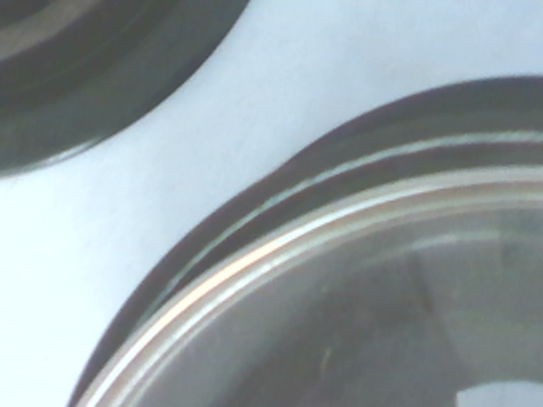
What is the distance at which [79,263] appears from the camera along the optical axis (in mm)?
316

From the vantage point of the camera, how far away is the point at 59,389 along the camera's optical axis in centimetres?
31.1

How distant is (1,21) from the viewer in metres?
0.323

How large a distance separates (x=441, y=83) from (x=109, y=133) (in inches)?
3.45

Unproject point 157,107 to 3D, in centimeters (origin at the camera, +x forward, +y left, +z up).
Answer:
(32.1, 3.0, 2.6)

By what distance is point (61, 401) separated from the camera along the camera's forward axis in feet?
1.019

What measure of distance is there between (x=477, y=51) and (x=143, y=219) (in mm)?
97

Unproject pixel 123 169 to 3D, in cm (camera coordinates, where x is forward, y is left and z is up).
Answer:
(31.9, 3.9, 0.9)

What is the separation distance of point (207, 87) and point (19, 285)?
2.82 inches

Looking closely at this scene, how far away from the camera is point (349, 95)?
0.316m

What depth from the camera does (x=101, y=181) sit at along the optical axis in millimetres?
319

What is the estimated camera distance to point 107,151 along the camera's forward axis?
1.050ft

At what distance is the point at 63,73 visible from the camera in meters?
0.320

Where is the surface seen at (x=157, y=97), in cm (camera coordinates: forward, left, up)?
(31.9, 3.0, 2.8)

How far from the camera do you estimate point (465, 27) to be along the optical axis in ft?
1.036
